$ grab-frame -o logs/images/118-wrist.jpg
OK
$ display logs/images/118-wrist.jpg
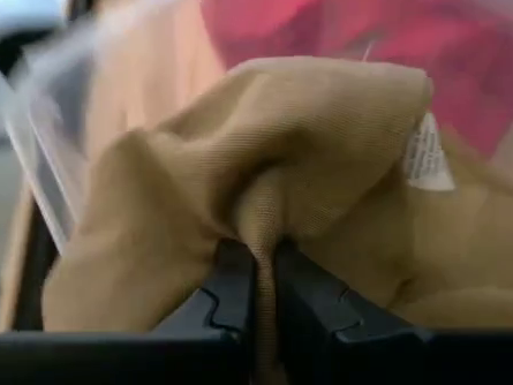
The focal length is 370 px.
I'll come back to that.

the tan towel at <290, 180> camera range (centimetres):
11
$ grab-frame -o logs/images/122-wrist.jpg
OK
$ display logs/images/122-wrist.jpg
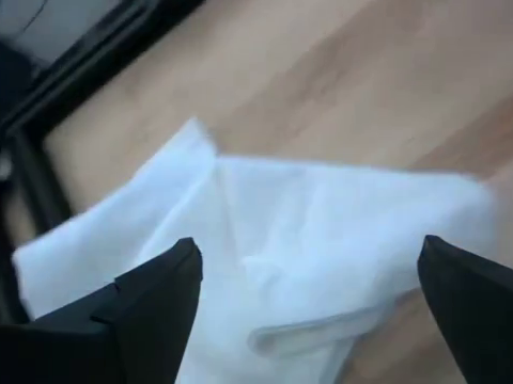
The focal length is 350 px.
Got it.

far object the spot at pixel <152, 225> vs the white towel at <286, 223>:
spot at pixel <152, 225>
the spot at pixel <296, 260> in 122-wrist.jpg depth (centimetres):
20
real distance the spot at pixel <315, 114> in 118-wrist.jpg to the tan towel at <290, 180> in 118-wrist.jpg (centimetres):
2
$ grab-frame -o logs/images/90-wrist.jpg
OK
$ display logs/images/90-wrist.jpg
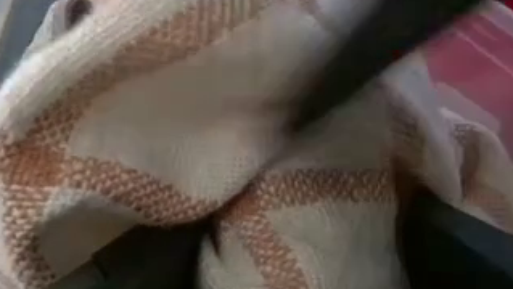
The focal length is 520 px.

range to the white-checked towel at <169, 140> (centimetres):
9
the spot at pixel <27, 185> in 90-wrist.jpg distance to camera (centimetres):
9
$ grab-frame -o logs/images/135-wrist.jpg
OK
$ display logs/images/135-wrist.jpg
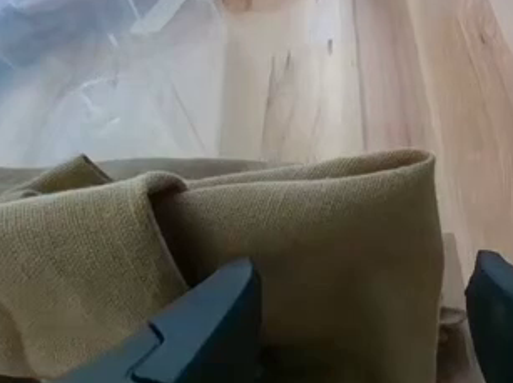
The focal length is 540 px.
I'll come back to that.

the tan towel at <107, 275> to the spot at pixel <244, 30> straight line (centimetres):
27
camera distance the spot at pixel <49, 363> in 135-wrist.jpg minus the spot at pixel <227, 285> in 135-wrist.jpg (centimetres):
6
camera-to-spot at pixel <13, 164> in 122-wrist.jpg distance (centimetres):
33
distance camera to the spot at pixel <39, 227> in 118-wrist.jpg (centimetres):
31
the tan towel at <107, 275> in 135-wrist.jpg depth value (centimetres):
12
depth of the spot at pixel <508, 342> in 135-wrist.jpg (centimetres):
8
